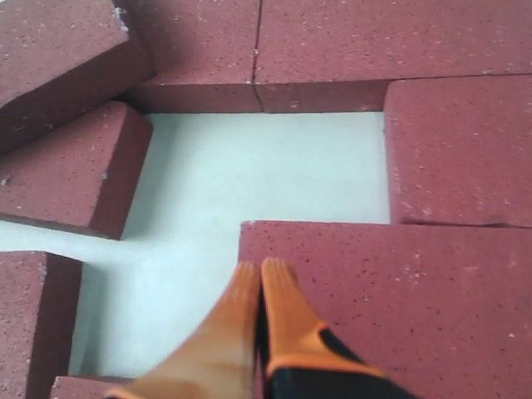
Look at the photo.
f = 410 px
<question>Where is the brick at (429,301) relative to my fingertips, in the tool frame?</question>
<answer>0.107 m to the right; 0.092 m down; 0.118 m forward</answer>
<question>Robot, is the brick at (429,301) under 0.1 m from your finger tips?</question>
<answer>no</answer>
